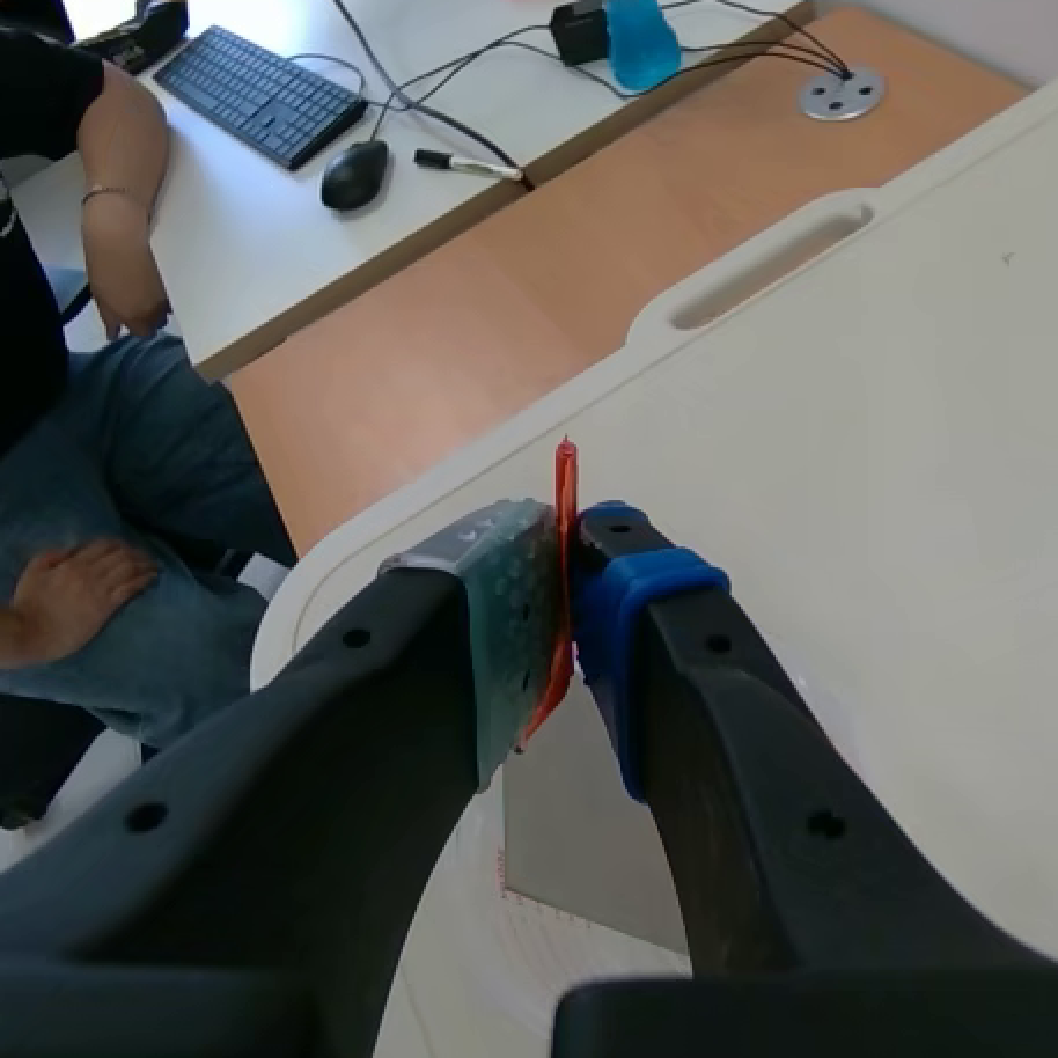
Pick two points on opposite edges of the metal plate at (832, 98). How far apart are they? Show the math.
Actual size ≈ 7.6 cm
Opposite edges: (800, 104), (886, 87)
Size in pixels = √((886 − 800)² + (104 − 87)²) = 88 px
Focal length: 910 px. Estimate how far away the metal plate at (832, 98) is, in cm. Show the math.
Distance from the camera = focal length × actual size ÷ size in pixels = 910 × 7.6 ÷ 88 = 78.6 cm
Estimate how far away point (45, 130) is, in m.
0.965
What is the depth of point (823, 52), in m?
0.850
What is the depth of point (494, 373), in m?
0.729
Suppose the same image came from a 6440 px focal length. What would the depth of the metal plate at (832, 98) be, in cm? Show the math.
Distance from the camera = focal length × actual size ÷ size in pixels = 6440 × 7.6 ÷ 88 = 556.2 cm
